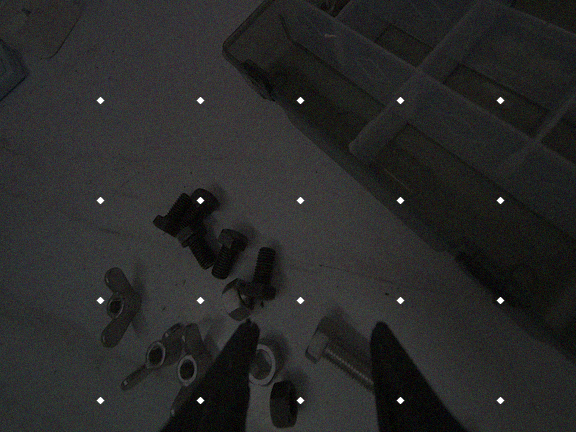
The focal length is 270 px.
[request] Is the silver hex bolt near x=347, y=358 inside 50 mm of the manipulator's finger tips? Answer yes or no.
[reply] no
